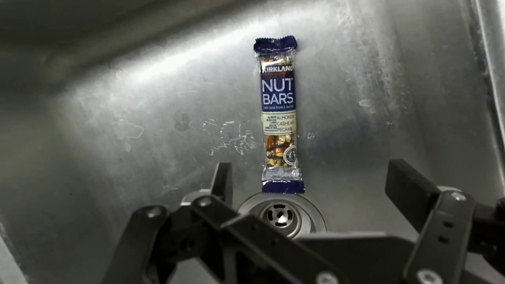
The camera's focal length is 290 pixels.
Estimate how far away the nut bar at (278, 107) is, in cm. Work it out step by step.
Physical size ≈ 15.9 cm
Endpoints: (275, 38), (283, 192)
Size in pixels = √((283 − 275)² + (192 − 38)²) = 154 px
Depth = focal length × physical size ÷ size in pixels = 290 × 15.9 ÷ 154 = 29.9 cm
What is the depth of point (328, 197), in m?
0.325
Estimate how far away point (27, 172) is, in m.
0.265
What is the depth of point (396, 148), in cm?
29.8
